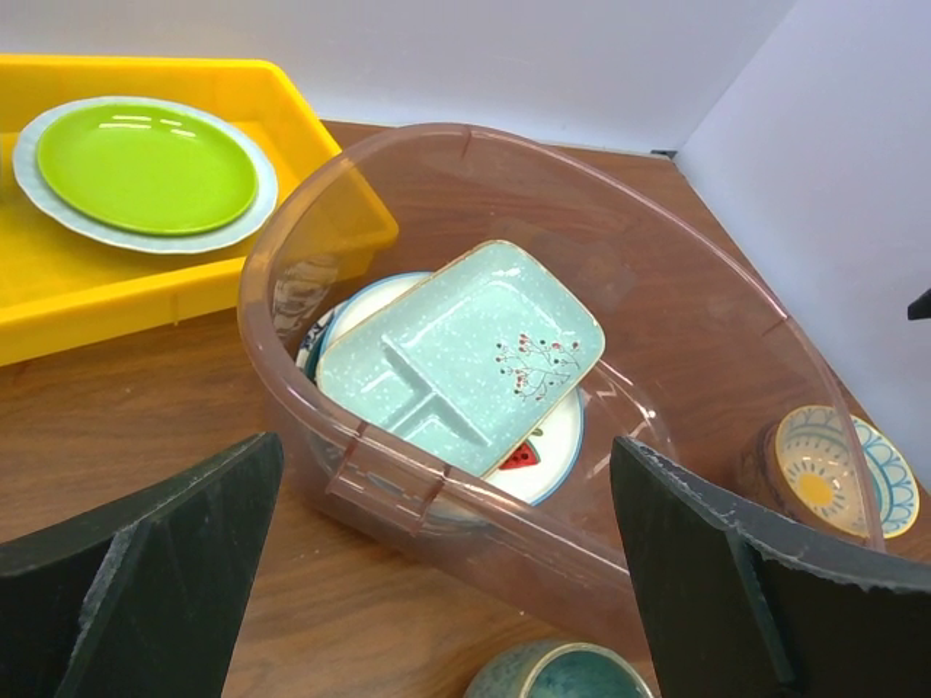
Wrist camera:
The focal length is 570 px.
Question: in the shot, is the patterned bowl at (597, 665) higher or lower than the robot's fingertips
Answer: lower

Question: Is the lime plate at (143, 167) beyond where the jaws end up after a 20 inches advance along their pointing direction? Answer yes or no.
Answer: no

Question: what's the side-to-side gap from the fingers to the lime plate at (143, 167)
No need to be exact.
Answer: left: 25 centimeters

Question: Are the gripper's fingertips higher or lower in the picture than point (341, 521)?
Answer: higher

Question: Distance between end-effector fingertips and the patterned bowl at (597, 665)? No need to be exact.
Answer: ~24 centimeters

